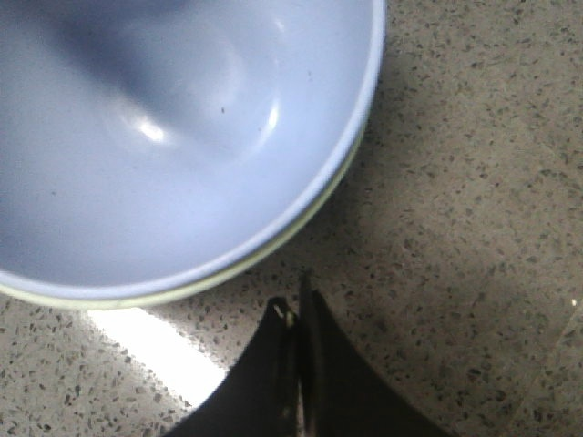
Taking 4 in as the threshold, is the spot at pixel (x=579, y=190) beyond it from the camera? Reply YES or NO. YES
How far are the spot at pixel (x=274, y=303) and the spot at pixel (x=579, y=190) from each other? 5.0 in
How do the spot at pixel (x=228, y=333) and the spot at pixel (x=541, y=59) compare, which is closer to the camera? The spot at pixel (x=228, y=333)
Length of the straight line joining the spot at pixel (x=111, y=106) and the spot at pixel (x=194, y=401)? 4.2 in
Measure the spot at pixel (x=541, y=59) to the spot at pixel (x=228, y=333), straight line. 6.4 in
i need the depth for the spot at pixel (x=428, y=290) 6.1 in
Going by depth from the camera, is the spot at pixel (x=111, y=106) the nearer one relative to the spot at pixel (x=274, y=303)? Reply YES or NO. NO
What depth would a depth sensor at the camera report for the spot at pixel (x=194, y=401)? 5.8 in
